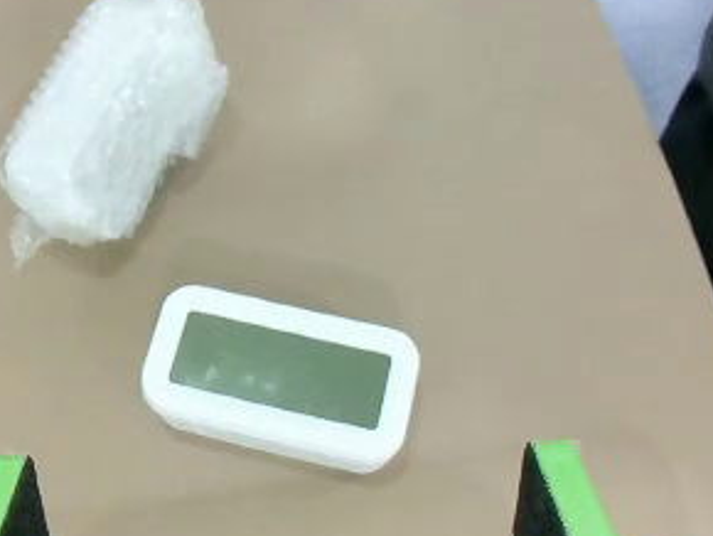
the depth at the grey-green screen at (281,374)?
17.6 in
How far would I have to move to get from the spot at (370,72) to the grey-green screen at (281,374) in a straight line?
9.1 in
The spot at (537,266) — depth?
20.8 in
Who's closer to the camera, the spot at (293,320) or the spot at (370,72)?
The spot at (293,320)
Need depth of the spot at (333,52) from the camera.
23.0 in
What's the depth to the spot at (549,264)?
20.9 in
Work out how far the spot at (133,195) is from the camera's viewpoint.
19.2 in
